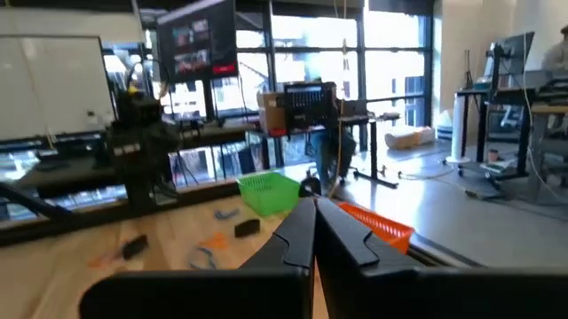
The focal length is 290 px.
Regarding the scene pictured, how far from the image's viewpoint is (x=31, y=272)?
18.99 inches

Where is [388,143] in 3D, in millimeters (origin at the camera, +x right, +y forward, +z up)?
(1596, 4652, 258)

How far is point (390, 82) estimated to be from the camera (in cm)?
444.4

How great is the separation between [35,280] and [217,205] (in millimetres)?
358

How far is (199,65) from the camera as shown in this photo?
1.23 metres

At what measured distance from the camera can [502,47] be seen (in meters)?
2.81

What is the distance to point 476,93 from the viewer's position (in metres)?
3.17

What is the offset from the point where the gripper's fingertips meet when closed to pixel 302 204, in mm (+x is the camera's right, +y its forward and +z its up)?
(-6, -14, 4)

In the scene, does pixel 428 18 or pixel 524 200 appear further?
pixel 428 18

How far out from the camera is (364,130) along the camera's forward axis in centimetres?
394.6

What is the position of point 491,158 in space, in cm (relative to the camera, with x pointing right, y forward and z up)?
(229.6, 325.2, 2.0)

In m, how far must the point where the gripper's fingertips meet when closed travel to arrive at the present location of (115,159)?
0.51

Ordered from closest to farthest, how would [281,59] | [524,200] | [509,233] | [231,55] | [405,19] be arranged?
1. [231,55]
2. [509,233]
3. [524,200]
4. [281,59]
5. [405,19]

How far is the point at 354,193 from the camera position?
122.10 inches

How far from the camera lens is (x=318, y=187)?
0.77m

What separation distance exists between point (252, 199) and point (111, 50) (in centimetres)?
301.6

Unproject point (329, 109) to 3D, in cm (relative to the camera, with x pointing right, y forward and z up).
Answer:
(37.0, 265.3, 46.5)

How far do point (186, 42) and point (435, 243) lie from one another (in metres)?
2.00

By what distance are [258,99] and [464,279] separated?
100.88 inches

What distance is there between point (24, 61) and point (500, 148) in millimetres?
5197

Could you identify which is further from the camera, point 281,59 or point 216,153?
point 281,59

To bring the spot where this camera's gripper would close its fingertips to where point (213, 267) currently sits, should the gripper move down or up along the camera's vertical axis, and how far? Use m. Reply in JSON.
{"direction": "down", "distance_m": 0.152}

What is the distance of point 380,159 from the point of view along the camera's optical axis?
428.9cm

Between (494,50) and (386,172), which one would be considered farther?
(386,172)

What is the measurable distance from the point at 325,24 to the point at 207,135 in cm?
341.2

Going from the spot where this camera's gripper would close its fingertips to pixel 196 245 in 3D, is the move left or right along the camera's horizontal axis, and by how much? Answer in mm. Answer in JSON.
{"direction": "left", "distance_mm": 181}

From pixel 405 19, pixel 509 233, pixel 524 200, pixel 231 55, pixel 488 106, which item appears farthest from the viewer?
pixel 405 19
